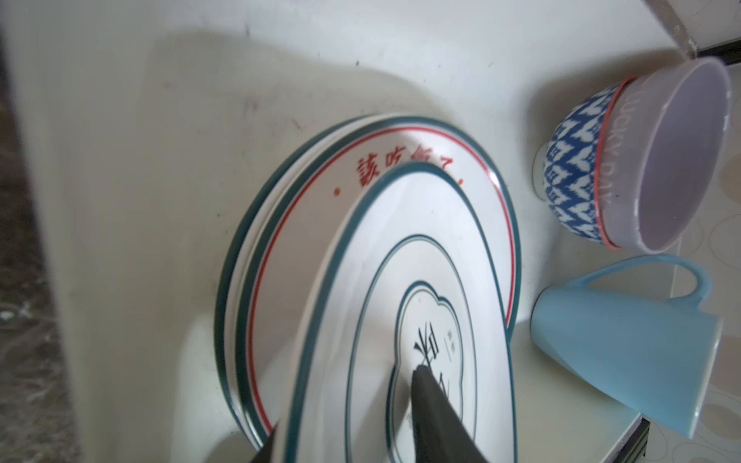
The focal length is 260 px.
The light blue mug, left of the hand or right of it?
Right
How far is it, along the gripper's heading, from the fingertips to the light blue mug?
Around 6.8 centimeters
